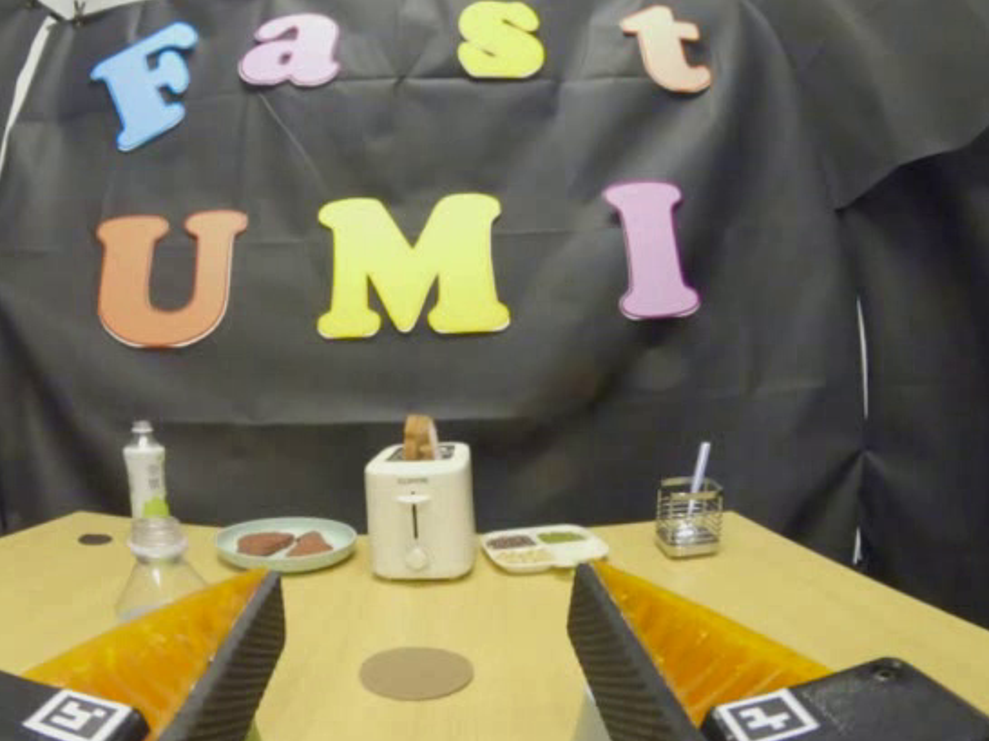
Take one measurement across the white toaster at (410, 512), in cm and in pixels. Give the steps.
Physical size ≈ 11.9 cm
Edge pixels: (368, 516), (471, 508)
Apparent size = √((471 − 368)² + (516 − 508)²) = 103 px
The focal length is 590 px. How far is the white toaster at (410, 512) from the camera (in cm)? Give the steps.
Distance from the camera = focal length × physical size / apparent size = 590 × 11.9 / 103 = 68.2 cm
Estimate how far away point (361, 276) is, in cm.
103.9
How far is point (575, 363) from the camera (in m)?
0.989
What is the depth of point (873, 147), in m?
0.831
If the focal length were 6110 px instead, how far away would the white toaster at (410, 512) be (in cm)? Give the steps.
Distance from the camera = focal length × physical size / apparent size = 6110 × 11.9 / 103 = 705.9 cm
